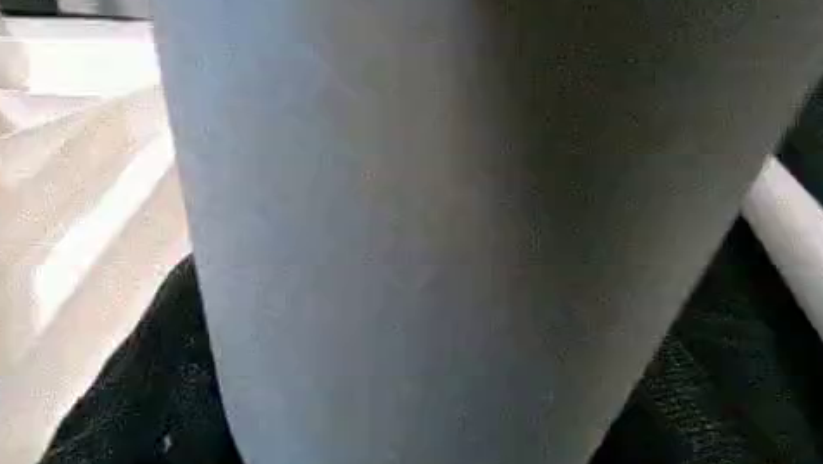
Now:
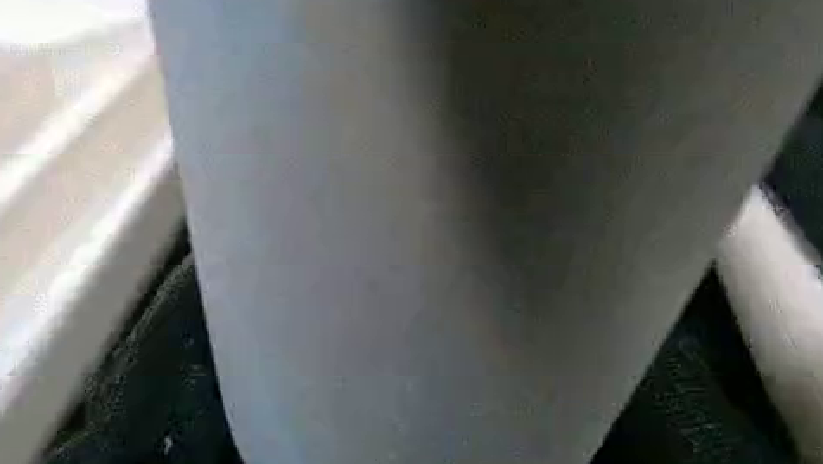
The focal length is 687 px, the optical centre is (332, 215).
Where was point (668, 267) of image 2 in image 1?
on the gripper
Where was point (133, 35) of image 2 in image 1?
hidden
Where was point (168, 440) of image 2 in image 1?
on the gripper
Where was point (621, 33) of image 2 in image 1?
on the gripper
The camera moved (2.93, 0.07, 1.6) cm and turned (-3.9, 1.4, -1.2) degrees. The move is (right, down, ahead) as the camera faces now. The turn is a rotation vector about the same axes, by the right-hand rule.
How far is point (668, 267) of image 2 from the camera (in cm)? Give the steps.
Match in image 1: it moves with the camera, so can't triangulate
Depth by eye ≈ 5.1 cm
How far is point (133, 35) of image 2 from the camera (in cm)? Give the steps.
Match in image 1: hidden, so can't triangulate
Depth by eye ≈ 51.6 cm
